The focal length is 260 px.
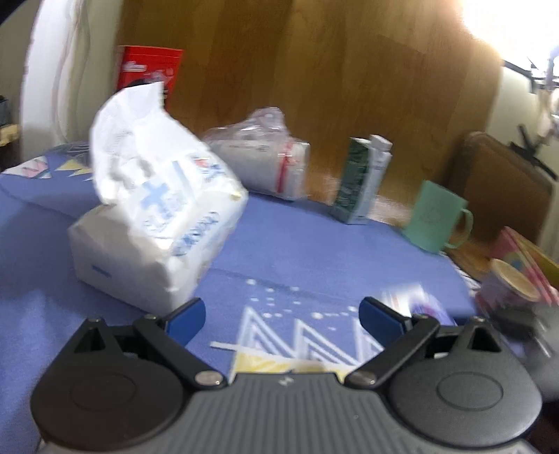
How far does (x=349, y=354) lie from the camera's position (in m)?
0.159

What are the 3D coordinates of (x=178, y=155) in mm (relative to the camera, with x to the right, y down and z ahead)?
(-81, -63, 178)

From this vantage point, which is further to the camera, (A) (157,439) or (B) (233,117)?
(B) (233,117)

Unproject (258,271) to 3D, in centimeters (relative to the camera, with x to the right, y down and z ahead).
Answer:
(-2.2, 2.7, 21.2)

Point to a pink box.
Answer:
[524, 255]

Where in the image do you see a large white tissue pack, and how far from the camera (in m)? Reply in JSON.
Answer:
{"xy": [157, 224], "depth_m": 0.132}

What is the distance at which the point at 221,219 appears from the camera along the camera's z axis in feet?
0.610

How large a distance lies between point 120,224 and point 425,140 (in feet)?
1.546

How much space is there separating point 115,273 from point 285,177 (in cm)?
26.0

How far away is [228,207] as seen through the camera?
19.9cm

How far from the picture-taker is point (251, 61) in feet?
1.189

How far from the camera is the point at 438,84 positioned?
0.339 metres

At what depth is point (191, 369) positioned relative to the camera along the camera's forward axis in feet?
0.206

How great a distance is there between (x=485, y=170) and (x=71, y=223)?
624 millimetres

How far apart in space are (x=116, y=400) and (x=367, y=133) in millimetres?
462

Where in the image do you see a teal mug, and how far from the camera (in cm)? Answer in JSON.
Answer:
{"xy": [437, 217], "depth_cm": 34.9}

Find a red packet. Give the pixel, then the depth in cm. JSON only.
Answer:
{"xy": [150, 70], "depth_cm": 25.5}

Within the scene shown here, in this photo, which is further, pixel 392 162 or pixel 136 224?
pixel 392 162

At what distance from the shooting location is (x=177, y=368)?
0.205 feet

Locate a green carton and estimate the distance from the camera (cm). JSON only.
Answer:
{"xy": [363, 182], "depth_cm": 33.8}

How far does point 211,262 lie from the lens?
0.194m

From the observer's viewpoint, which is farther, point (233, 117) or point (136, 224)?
point (233, 117)
